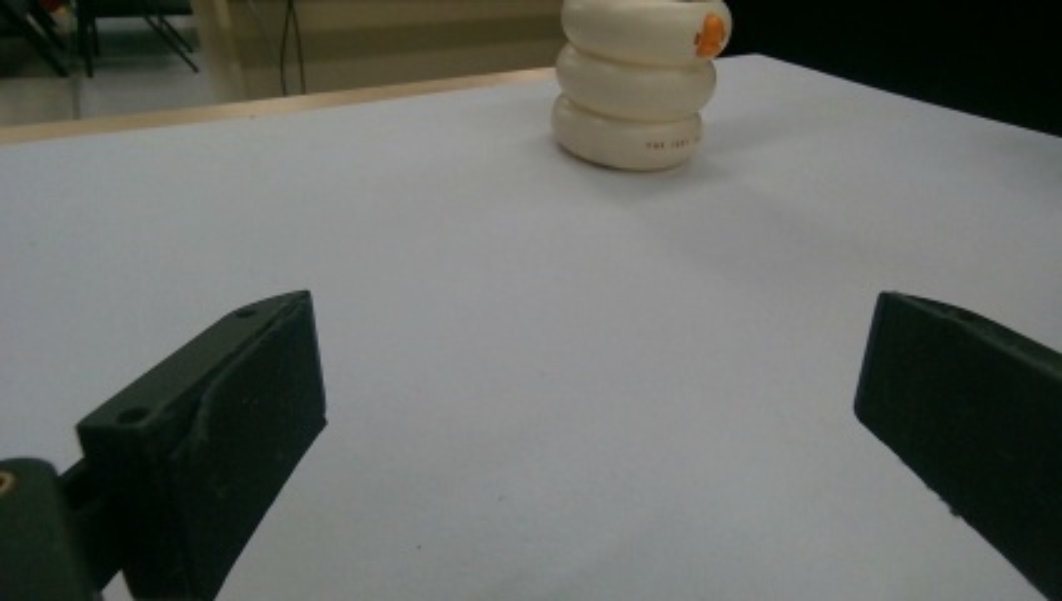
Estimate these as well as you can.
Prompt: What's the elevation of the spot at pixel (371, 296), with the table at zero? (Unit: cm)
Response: It's 0.0 cm up.

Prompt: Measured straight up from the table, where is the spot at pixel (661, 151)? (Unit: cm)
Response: It's 1.8 cm up.

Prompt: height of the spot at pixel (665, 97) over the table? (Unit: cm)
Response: It's 5.0 cm up.

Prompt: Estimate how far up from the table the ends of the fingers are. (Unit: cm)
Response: The tips are 7.3 cm up.

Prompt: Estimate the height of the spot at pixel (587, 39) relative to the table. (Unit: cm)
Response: Its height is 7.4 cm.

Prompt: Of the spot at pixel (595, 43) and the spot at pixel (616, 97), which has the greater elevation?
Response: It's the spot at pixel (595, 43).

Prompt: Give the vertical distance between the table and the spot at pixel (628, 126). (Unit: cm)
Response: It's 3.0 cm up.

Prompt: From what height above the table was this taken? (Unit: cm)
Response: The camera is at 14.1 cm.

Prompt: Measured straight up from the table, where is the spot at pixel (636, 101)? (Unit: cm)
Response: Its height is 4.6 cm.

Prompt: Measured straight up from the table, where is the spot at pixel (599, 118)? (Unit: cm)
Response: Its height is 3.1 cm.

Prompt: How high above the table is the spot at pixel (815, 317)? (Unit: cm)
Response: It's 0.0 cm up.

